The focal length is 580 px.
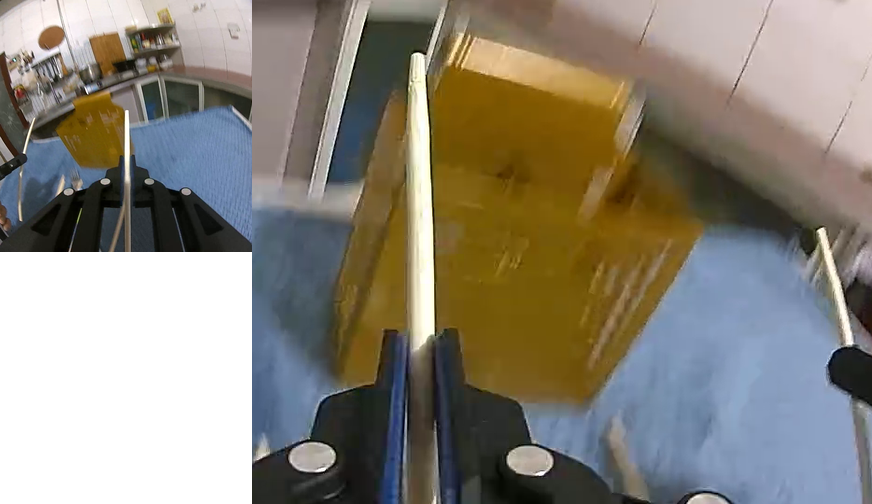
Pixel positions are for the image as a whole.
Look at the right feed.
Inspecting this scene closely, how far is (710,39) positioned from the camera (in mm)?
1594

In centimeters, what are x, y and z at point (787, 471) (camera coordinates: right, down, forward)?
(16.7, 15.3, 36.7)

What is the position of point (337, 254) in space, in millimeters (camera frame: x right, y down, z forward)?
(-141, 2, 344)

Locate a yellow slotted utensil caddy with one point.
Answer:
(513, 257)

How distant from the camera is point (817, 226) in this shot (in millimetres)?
1047

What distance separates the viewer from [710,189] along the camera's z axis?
1.19m

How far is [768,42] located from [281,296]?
156.6cm

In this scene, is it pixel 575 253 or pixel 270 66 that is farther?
pixel 270 66

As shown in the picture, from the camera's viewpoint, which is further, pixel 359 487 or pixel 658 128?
pixel 658 128

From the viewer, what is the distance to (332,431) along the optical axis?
0.272 feet

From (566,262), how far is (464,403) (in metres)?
0.17

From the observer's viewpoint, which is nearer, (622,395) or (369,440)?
(369,440)

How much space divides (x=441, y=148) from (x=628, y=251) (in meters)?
0.11

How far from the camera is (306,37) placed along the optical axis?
107.7cm

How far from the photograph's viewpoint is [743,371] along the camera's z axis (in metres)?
0.44

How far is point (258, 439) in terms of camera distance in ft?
0.72

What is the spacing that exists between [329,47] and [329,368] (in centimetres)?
104.1

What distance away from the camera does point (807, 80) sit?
1.49 metres
